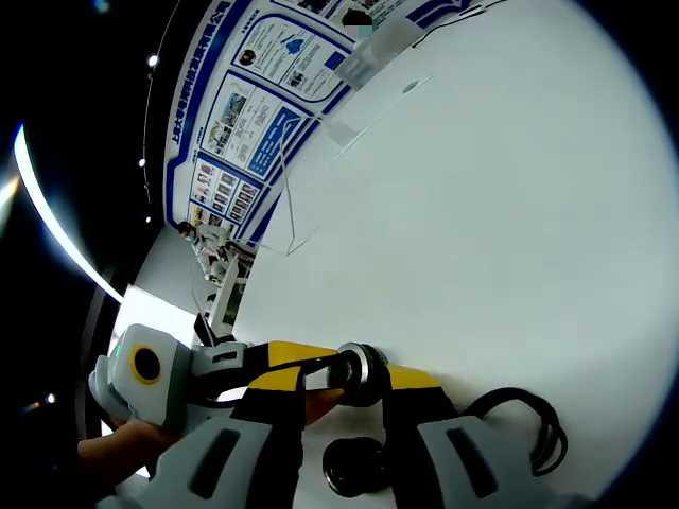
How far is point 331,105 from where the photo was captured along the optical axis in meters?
1.80

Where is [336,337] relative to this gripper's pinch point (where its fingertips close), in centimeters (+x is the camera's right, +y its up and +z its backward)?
(-1.0, -0.2, -5.9)

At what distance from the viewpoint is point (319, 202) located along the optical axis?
1.320ft

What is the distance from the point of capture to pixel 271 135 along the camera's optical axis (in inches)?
83.09

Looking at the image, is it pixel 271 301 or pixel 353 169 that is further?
pixel 271 301

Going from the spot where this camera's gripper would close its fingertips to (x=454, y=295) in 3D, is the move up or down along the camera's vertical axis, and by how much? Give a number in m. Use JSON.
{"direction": "up", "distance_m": 0.044}

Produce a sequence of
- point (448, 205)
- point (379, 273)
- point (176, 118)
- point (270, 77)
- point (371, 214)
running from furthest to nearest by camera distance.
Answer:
point (176, 118), point (270, 77), point (371, 214), point (379, 273), point (448, 205)

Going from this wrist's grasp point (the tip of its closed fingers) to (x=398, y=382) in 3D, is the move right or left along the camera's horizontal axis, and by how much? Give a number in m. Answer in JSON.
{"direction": "right", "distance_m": 0.022}

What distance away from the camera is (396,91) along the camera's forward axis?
0.36m

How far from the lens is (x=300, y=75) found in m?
1.52

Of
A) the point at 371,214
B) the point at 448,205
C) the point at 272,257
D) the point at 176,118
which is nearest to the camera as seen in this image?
the point at 448,205

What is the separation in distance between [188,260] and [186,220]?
0.79 m

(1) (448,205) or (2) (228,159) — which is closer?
(1) (448,205)

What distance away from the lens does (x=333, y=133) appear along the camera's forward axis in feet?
1.31

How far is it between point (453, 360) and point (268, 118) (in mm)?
2559

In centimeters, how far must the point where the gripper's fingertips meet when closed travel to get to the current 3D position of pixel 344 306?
7.4

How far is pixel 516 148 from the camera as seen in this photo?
104 millimetres

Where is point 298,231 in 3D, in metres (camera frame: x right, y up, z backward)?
(-0.089, 0.060, -0.430)

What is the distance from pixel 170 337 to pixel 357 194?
0.846 feet

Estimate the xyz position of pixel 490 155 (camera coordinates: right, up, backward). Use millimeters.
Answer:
(106, 77, -123)

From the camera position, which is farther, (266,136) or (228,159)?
(228,159)

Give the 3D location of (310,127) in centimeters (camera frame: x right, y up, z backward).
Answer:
(-35.3, 141.6, -203.5)

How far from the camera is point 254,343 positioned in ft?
1.24

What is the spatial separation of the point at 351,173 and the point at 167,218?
4.65 metres

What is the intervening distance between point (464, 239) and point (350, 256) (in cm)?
12.3

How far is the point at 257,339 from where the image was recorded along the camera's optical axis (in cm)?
37.0

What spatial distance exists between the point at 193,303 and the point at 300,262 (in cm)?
422.4
